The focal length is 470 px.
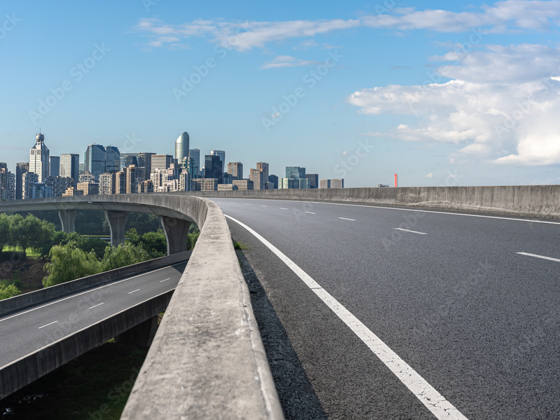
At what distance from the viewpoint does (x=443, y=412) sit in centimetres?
276

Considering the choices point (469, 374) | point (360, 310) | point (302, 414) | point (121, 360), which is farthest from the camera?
point (121, 360)

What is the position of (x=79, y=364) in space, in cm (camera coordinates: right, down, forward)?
(-1229, 950, 2824)

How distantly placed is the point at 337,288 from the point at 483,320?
1965 mm

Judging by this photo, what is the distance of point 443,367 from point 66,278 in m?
64.2

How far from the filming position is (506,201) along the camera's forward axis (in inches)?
693

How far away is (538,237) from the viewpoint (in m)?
10.6

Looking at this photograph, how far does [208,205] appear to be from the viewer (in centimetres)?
1801

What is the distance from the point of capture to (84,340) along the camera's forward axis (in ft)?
67.7

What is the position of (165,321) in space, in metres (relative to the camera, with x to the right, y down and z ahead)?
(-0.74, 0.72, 3.02)

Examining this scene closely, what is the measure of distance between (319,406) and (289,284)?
12.3 feet

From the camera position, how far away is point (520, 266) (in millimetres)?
7268

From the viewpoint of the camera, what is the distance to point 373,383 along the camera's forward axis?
10.4 ft

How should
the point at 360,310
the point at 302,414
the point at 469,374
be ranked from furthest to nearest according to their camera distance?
the point at 360,310
the point at 469,374
the point at 302,414

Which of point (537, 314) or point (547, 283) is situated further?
point (547, 283)

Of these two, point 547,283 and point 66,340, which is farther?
point 66,340

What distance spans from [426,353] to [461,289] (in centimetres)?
246

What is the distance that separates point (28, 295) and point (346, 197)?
955 inches

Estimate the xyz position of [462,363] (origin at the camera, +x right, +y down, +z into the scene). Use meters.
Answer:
(1.34, 1.13, 3.56)

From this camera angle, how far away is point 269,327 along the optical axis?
14.7 feet

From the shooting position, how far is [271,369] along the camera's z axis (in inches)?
135

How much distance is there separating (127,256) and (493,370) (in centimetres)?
7096

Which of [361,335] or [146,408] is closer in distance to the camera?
[146,408]
